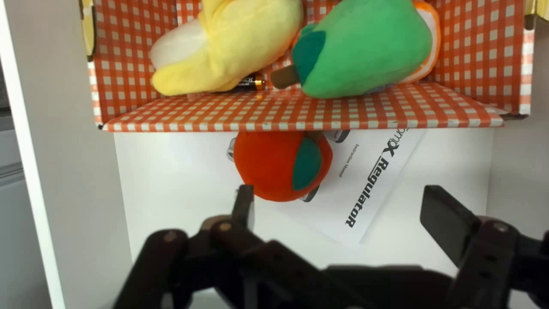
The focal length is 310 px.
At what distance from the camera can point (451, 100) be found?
196 millimetres

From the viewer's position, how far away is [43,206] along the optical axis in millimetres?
263

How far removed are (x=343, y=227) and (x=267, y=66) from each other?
0.17 metres

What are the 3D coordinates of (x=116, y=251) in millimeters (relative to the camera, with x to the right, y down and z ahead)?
(-175, 107, 347)

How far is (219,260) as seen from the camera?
11.3cm

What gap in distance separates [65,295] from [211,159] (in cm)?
17.8

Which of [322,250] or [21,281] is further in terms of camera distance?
[21,281]

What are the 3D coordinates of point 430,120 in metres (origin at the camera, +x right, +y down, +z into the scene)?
(0.087, -0.019, 0.176)

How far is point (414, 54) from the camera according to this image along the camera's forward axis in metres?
0.17

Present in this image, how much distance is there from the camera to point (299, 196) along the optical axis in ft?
0.83

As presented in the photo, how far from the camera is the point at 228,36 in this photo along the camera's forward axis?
0.22 m

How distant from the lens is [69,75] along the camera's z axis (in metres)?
0.29

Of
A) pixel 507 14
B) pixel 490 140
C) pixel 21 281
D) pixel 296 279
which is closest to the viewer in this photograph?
pixel 296 279

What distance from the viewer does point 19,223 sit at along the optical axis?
14.37 inches

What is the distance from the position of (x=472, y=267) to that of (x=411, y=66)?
120 millimetres

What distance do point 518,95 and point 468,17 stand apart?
66 mm

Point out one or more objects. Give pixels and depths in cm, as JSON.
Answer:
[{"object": "printed manual", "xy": [369, 188], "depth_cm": 29.5}, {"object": "green plush toy", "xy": [369, 47], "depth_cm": 17.0}, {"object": "round red plush toy", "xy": [275, 167], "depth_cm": 23.0}, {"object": "yellow banana plush", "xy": [248, 38], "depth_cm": 22.7}, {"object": "toy basket", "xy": [300, 124], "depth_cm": 18.6}]

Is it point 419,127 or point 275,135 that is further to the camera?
point 275,135
